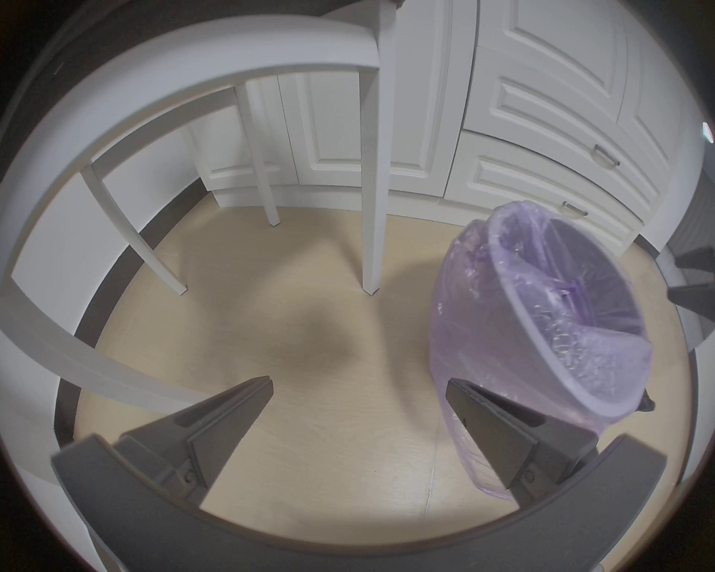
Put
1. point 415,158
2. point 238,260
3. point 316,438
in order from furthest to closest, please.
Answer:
1. point 238,260
2. point 415,158
3. point 316,438

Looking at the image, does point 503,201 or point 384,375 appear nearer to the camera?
point 384,375

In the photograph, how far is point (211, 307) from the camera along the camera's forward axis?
38.7 centimetres

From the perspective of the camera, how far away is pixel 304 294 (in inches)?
15.79

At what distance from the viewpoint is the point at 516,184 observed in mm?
359

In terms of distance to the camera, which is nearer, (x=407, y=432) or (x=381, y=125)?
(x=381, y=125)

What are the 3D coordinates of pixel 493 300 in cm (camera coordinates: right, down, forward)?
(9.7, 0.9, 12.0)

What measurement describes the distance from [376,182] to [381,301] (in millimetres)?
235

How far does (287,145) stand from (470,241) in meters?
0.507

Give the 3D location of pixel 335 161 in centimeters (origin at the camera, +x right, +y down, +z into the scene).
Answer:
(-5.6, -32.1, 44.0)

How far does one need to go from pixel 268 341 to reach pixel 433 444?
0.336 metres

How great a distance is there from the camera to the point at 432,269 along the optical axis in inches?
16.87

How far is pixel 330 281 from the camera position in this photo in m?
0.418

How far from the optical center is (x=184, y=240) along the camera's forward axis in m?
0.542

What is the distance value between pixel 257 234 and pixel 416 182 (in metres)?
0.467

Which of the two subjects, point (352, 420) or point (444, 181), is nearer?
point (352, 420)

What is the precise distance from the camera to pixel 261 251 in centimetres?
48.5

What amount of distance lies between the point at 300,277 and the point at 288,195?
315 mm

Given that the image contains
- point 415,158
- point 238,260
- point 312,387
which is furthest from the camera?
point 238,260

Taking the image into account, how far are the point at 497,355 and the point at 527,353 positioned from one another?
2.4cm

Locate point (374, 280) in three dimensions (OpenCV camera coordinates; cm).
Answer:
(3.2, -1.2, 36.0)

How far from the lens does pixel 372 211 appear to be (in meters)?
0.240

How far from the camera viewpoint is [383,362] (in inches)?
12.36
